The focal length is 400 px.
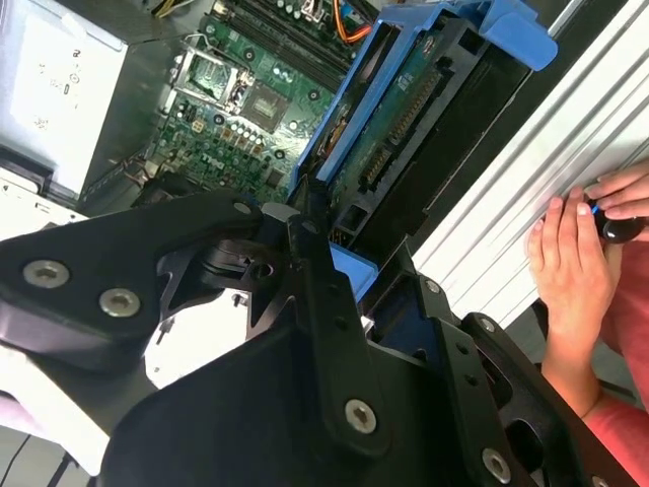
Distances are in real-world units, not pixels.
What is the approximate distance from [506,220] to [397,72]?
433mm

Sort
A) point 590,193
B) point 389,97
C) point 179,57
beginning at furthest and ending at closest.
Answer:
point 590,193 > point 179,57 > point 389,97

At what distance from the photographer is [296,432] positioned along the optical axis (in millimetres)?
67

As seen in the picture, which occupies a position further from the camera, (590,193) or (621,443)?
(621,443)

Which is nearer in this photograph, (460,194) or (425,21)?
(425,21)

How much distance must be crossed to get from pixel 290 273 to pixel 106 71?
10.24 inches

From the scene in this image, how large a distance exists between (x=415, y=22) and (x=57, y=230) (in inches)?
4.70

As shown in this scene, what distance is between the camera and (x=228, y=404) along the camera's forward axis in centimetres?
6.7

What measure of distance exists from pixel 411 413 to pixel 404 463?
0.041 feet

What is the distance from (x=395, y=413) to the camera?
0.256ft

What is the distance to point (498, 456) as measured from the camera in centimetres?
7.2

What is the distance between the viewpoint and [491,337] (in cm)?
11.7

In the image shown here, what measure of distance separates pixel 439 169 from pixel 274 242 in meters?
0.055

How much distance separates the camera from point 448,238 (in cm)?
52.8

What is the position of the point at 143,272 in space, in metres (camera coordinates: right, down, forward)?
(-0.035, 0.006, 0.077)

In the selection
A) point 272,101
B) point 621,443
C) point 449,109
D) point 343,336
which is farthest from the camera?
point 621,443

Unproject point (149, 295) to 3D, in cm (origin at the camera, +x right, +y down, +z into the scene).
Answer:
(-3.2, 1.0, 7.4)

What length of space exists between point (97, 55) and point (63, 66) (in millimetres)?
27

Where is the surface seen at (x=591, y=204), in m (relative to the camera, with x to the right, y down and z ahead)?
(0.317, -0.043, 0.470)

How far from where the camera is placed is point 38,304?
62 mm

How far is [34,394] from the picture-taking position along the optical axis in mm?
66

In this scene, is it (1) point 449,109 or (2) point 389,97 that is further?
(2) point 389,97

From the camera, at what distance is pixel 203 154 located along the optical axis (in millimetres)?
455
